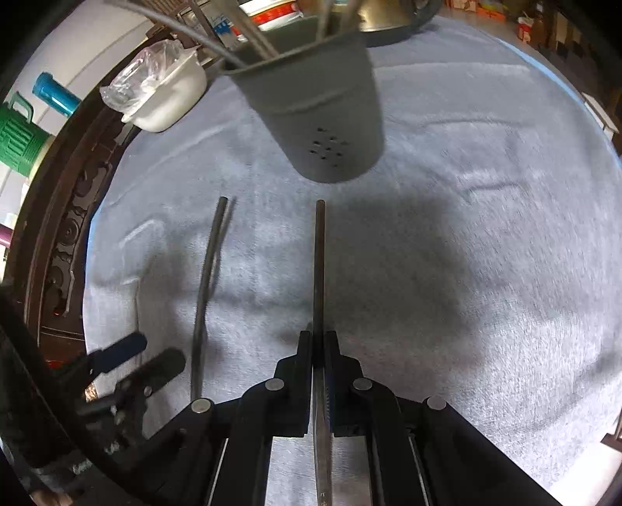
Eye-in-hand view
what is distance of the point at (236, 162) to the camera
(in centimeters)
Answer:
20.0 cm
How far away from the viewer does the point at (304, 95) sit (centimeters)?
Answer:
8.7 cm
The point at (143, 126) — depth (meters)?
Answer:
0.281 m
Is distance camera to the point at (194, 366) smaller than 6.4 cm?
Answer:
no
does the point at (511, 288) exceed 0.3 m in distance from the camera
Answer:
no
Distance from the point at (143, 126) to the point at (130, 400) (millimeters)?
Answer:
438 mm
